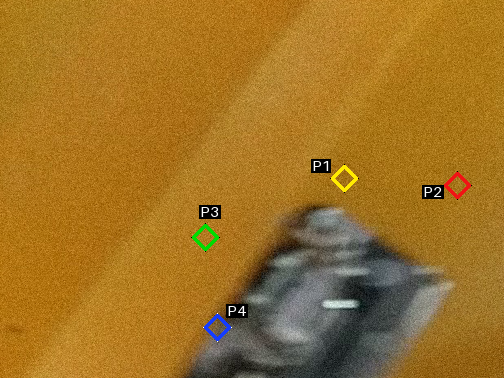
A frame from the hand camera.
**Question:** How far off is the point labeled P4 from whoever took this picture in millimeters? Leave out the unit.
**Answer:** 158

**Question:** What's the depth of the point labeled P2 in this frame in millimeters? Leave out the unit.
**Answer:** 162

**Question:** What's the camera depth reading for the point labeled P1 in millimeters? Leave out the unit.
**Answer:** 164

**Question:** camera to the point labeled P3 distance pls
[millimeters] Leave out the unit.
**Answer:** 165

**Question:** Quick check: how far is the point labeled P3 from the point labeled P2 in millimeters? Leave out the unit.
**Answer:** 51

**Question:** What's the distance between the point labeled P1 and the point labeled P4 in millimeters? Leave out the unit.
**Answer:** 38

